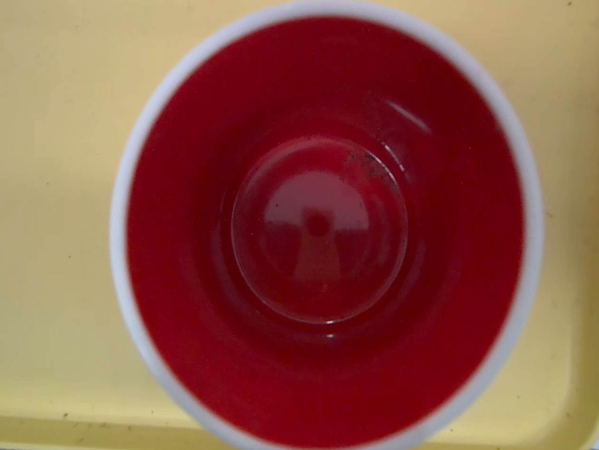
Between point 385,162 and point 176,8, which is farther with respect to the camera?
point 176,8

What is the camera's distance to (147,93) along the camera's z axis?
0.476 ft

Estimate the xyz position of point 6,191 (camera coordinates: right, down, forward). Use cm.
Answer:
(-13.1, -1.4, 14.8)

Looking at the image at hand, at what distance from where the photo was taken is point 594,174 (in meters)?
0.133

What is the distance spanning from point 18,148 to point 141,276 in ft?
0.415

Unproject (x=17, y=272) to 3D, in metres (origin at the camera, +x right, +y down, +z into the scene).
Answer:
(-0.127, 0.020, 0.149)

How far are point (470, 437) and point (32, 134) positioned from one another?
0.767ft

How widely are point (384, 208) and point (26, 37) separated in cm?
17.2

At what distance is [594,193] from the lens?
13.3cm

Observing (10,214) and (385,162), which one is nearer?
(385,162)

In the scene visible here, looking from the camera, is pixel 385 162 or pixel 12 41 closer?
pixel 385 162

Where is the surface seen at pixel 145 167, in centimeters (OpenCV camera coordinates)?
(-3.3, -1.1, 7.0)

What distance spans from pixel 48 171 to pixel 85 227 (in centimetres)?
2.9

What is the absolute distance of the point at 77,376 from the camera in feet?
0.485

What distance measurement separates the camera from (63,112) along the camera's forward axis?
0.482 ft

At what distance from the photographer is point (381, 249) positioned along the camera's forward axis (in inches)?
5.05

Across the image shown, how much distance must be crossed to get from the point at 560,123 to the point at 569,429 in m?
0.124

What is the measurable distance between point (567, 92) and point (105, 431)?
0.246m

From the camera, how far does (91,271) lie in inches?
5.79

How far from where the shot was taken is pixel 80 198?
0.147m

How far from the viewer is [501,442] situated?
13.7 centimetres
